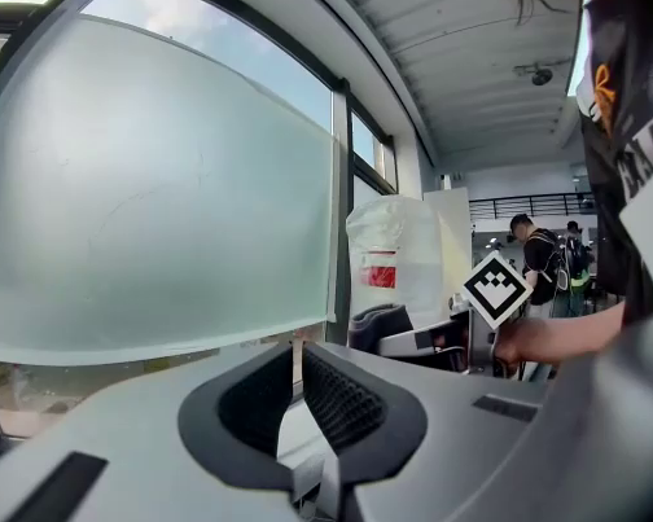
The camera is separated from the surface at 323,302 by 122 centimeters.
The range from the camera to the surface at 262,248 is 84 centimeters.
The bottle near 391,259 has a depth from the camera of 53 centimeters.
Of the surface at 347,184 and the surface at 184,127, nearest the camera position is the surface at 184,127.
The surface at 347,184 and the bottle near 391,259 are 82 centimeters apart.
